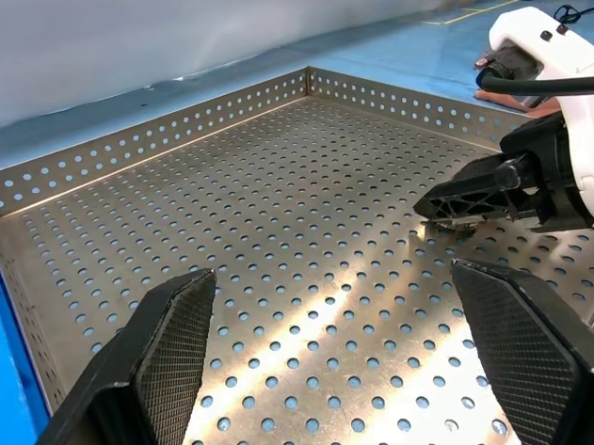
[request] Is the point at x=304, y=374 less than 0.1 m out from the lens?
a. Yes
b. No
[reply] b. No
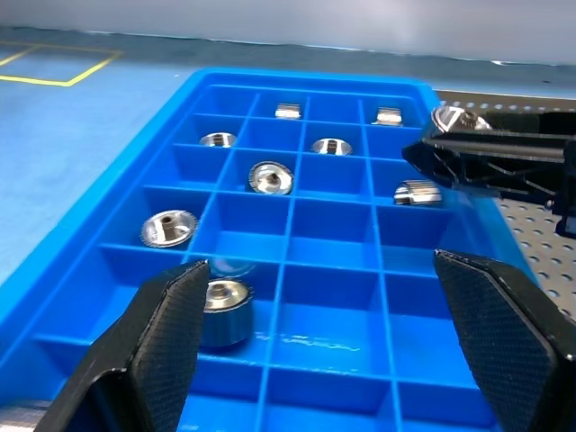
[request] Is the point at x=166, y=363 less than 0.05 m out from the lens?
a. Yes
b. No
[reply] b. No
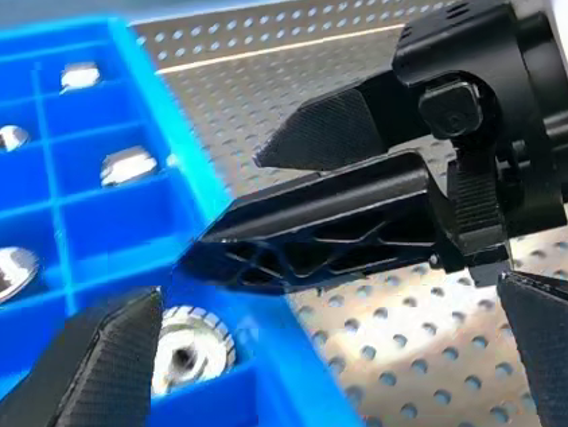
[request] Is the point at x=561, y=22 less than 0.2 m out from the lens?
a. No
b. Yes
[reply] b. Yes
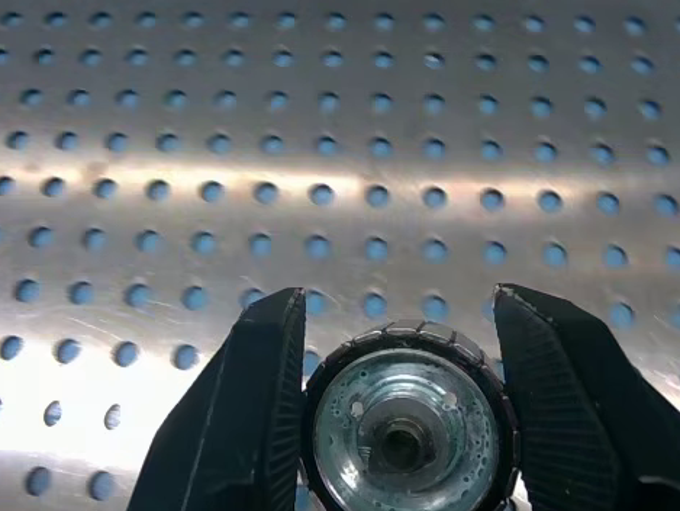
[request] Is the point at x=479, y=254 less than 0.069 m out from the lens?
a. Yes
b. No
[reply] b. No
